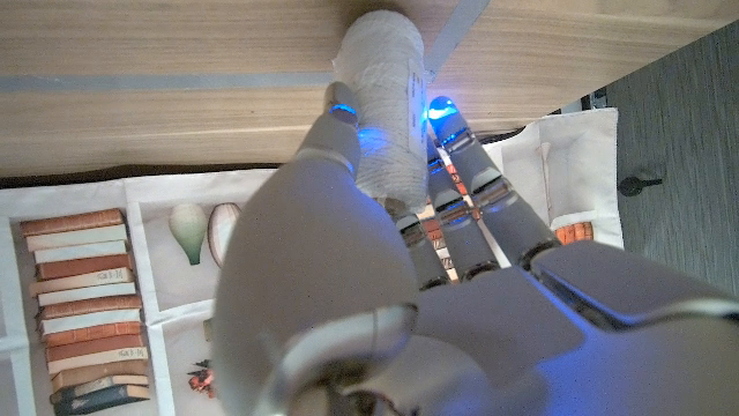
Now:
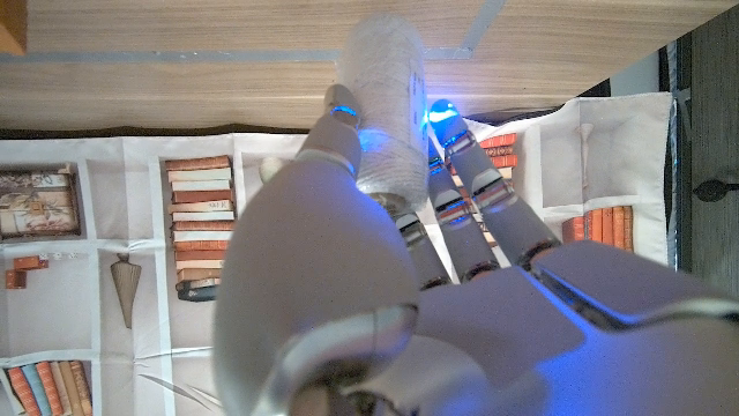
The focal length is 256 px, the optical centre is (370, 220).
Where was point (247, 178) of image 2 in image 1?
[151, 236]
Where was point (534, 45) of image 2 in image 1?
[507, 68]
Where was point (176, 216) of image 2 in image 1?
[44, 299]
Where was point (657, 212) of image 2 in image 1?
[614, 226]
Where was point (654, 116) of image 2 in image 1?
[602, 131]
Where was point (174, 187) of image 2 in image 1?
[39, 258]
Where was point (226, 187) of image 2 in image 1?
[122, 251]
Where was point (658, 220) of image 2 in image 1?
[615, 234]
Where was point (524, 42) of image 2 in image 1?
[497, 64]
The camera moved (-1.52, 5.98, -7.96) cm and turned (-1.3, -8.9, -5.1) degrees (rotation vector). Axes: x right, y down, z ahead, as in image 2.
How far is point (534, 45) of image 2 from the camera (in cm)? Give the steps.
In image 1: (507, 68)
Lens distortion: small, but non-square pixels can throw off triangulation
Estimated depth: about 27.4 cm
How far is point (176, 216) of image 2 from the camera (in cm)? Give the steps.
In image 1: (44, 299)
Lens distortion: small
Without the rotation = (44, 299) rotated by (1.3, 8.9, 5.1) degrees = (129, 258)
Parallax in x = 129 - 176 = -47 px
Pixels from centre = 129 - 370 = -241 px
Depth = (focal length * move right - pixels from centre * move ahead) / parallax = (256 * (-1.52) - (-241) * (-7.96)) / (-47) = (-389.12 - 1918.36) / (-47) = -2307.48 / (-47) = 49.1 cm
